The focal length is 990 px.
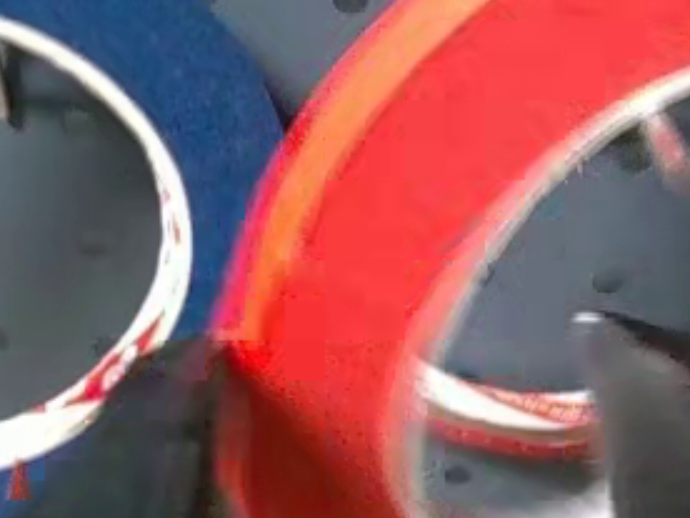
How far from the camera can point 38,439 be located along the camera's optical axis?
161mm

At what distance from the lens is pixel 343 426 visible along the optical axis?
10.0cm

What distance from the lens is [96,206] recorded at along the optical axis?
0.605ft

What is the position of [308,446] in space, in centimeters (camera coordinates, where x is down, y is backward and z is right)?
(1.9, -10.0, -0.4)

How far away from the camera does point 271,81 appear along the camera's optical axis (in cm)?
16.7

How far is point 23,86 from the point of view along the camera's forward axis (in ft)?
0.567

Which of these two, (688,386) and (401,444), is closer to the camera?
(688,386)

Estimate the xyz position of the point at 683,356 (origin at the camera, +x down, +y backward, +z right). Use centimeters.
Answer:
(0.9, -8.6, 2.9)

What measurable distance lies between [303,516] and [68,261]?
10.4cm

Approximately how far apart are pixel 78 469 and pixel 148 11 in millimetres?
76

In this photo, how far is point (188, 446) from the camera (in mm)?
76

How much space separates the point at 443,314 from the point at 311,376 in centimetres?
1.4

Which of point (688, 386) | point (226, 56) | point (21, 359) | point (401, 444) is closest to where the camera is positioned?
point (688, 386)

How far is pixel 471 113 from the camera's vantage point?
9.0 centimetres

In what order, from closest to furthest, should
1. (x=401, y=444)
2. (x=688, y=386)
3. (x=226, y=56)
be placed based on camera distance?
(x=688, y=386) → (x=401, y=444) → (x=226, y=56)

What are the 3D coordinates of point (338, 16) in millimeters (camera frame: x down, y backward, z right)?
(-40, -163, -1)

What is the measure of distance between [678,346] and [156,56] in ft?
0.263

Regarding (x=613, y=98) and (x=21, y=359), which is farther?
(x=21, y=359)

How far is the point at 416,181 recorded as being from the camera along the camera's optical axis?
3.59 inches

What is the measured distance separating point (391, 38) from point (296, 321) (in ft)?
0.095

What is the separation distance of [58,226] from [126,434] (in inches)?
4.65

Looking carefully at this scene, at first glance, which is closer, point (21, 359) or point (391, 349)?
point (391, 349)

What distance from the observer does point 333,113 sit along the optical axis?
9.6 cm
